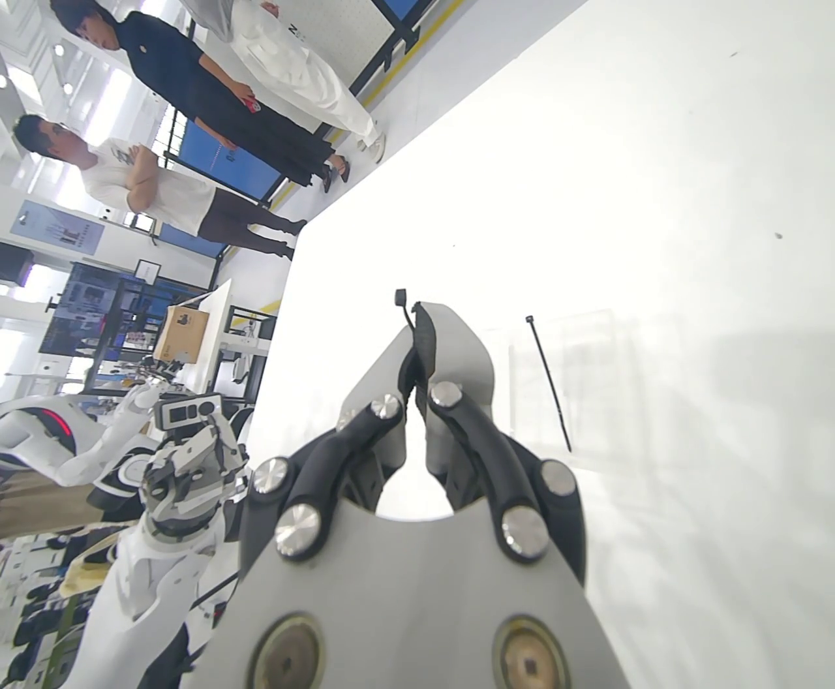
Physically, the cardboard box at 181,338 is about 28.5cm in length.
